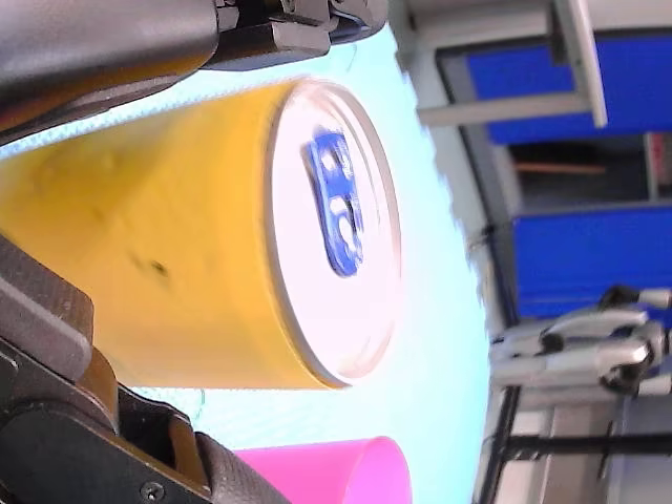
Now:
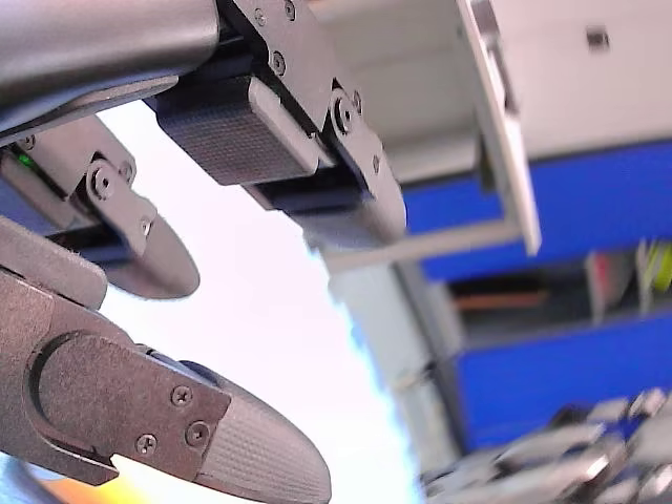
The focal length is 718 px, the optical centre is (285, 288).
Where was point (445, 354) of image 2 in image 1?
[504, 218]
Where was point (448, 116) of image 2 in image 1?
out of view
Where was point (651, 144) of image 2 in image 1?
out of view
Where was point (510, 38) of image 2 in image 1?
out of view
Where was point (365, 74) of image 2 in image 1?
out of view
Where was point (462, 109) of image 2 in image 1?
out of view
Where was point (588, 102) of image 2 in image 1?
out of view
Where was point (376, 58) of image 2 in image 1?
out of view
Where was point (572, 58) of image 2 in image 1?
out of view
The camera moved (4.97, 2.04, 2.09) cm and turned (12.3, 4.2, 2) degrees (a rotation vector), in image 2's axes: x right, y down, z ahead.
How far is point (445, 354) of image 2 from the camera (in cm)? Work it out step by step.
Match in image 1: (504, 218)
Lens distortion: too large to triangulate
Estimated depth ≈ 352.2 cm
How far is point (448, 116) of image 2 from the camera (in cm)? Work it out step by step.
Match in image 1: out of view, so can't triangulate
Estimated depth ≈ 258.9 cm
